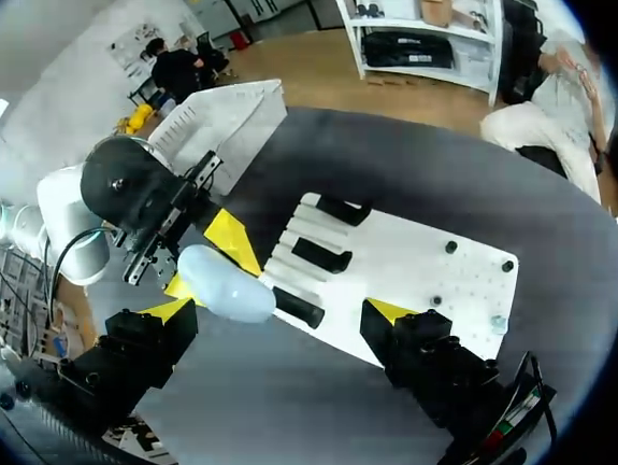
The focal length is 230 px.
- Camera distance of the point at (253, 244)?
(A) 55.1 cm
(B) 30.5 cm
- B
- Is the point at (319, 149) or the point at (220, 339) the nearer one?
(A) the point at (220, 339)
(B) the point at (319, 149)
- A
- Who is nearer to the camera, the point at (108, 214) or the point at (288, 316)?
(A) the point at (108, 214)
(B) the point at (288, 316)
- A
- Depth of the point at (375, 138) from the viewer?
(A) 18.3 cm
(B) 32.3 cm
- B
